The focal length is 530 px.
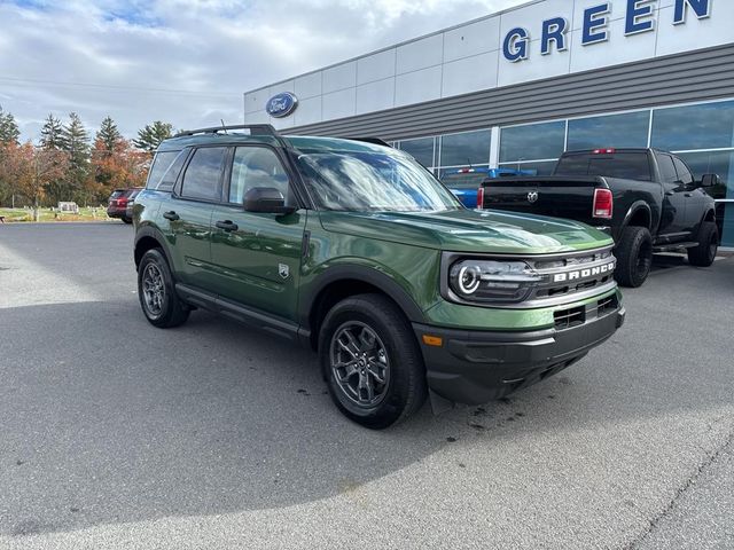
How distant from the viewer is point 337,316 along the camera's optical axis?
328 centimetres

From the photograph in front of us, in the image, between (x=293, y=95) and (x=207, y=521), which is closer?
(x=207, y=521)

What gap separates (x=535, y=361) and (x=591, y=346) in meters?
0.60

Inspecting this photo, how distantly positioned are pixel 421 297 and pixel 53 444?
7.33 ft

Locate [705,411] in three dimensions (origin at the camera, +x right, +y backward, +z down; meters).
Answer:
(2.28, -3.54, 0.92)

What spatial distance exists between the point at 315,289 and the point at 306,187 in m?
0.75

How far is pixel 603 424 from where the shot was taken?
335 cm

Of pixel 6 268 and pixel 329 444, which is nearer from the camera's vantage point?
pixel 329 444

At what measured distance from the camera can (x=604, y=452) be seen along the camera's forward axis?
3000 millimetres

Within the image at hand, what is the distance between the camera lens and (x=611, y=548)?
2195 mm

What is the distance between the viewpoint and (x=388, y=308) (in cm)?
303

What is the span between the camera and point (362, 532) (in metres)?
2.29

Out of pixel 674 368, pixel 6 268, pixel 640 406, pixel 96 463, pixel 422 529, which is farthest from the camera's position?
pixel 6 268

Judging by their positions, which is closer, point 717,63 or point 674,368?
point 674,368

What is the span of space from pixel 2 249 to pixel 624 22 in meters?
16.0

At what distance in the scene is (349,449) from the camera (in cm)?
300

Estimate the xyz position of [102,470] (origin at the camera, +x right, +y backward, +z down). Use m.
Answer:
(-1.36, -2.71, 1.01)

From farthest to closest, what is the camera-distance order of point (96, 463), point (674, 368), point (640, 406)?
1. point (674, 368)
2. point (640, 406)
3. point (96, 463)

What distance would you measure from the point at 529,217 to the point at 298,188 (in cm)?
163

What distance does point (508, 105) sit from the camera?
1582 centimetres

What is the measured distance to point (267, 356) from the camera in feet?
15.0

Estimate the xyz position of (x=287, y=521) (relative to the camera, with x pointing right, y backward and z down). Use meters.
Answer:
(-0.36, -2.35, 1.11)

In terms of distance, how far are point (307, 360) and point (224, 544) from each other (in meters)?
2.33
